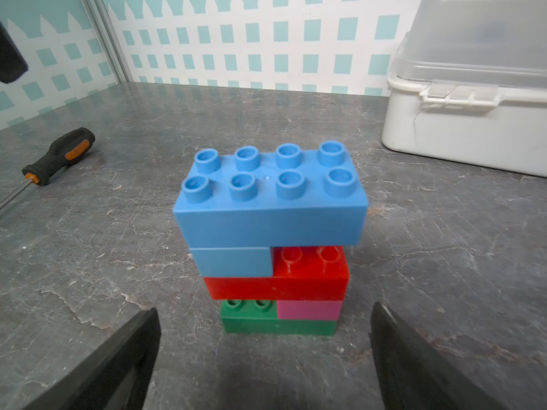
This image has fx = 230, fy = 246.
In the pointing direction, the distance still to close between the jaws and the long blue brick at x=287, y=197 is 0.6 cm.
